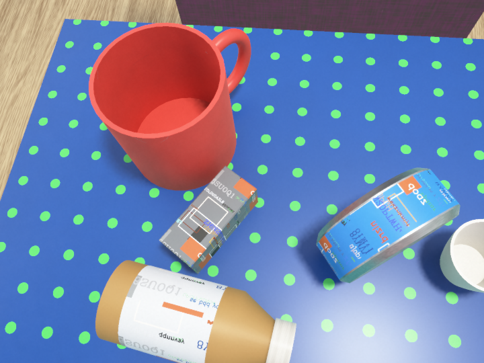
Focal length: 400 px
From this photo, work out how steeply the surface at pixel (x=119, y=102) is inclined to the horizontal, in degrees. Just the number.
90
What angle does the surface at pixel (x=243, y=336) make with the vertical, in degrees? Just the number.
61
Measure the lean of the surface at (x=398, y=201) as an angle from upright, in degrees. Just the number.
86
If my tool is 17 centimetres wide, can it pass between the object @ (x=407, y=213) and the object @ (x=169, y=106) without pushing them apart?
No
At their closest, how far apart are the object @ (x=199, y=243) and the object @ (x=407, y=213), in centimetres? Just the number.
5
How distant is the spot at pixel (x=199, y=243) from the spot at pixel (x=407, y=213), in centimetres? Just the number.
13
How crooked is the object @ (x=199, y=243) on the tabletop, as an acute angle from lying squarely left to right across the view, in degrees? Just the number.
51
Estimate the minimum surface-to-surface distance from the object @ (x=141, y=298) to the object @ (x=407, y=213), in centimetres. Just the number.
4
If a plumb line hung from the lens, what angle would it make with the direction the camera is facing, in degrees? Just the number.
22
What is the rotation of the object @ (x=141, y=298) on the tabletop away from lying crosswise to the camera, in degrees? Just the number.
15
